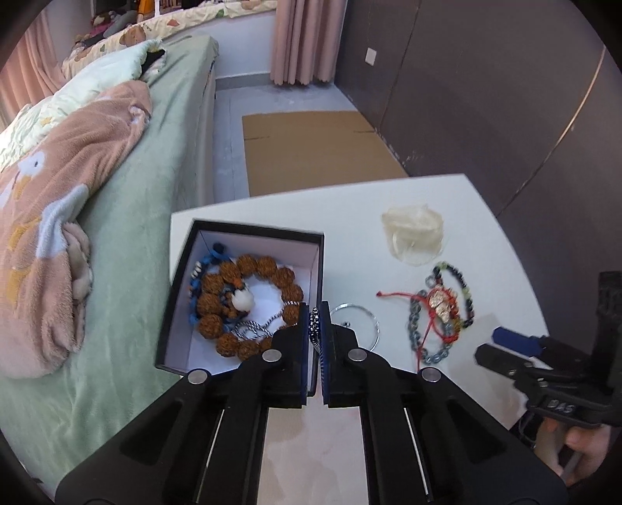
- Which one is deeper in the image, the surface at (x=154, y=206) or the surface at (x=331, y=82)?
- That would be the surface at (x=331, y=82).
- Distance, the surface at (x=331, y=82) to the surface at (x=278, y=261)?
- Looks like 1.758 meters.
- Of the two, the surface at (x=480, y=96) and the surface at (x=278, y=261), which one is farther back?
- The surface at (x=480, y=96).
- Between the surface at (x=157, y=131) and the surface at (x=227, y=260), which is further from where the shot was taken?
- I'd go with the surface at (x=157, y=131).
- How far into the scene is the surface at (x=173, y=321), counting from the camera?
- It's roughly 0.143 meters from the lens.
